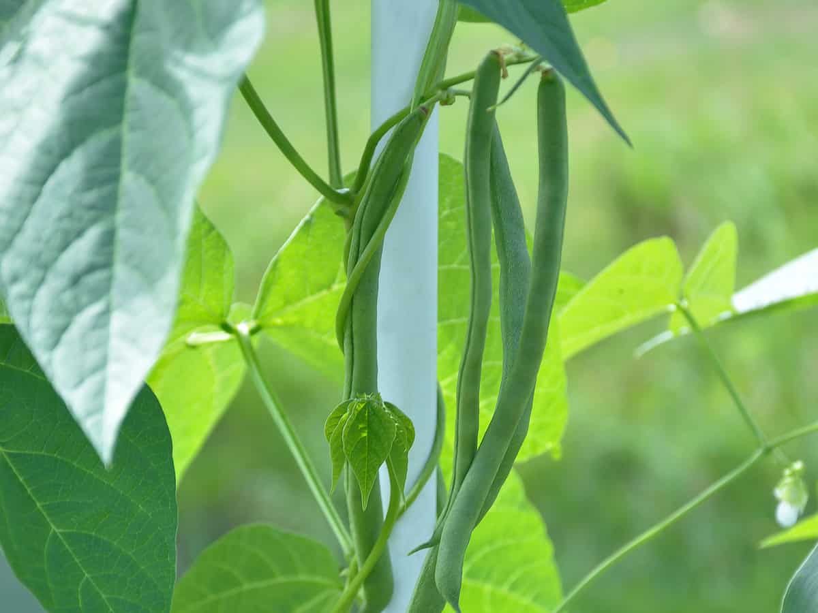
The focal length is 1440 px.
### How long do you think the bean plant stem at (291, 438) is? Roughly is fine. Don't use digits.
seven centimetres

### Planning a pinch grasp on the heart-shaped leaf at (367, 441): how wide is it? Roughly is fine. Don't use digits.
one centimetre

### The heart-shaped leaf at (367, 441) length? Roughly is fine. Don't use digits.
three centimetres

